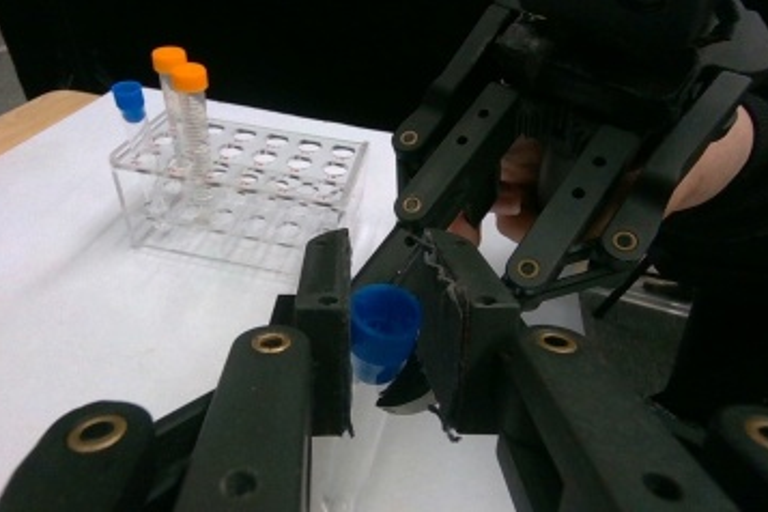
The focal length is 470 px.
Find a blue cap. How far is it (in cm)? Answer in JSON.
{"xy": [384, 304], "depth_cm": 9.1}
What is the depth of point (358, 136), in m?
0.49
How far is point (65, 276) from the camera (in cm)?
31.1
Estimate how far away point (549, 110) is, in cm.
13.7
